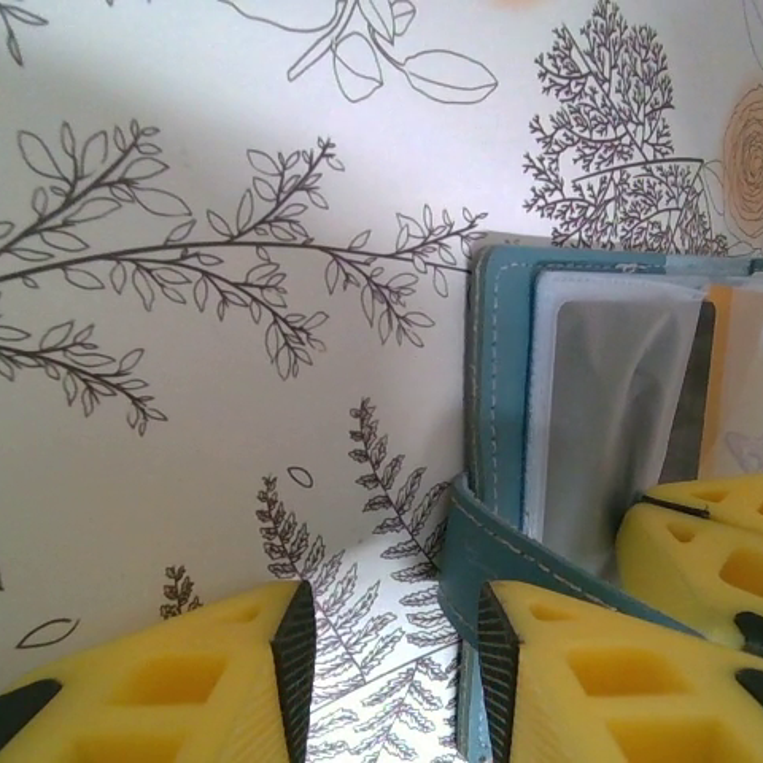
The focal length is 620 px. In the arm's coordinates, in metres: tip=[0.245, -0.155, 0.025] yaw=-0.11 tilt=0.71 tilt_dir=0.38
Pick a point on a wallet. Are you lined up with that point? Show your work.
Wallet: at (625, 372)
Going straight down, the gripper lands at: (347, 577)
Offset right in the image ~ 0.070 m
Offset up in the image ~ 0.029 m
Image right, in the arm's axes = (cos(yaw), sin(yaw)) = (cos(-0.11), sin(-0.11)) = (0.994, -0.110)
Image up, in the arm's axes = (-sin(yaw), cos(yaw)) = (0.110, 0.994)
Move = offset right * image right + offset up * image up = 0.070 * (0.994, -0.110) + 0.029 * (0.110, 0.994) = (0.073, 0.021) m
Goal = tip + move = (0.245, -0.155) + (0.073, 0.021) = (0.318, -0.134) m
Distance to move = sqrt(0.073**2 + 0.021**2) = 0.076 m
Lined up (within 0.02 m)? 0.076 >= 0.02, so no
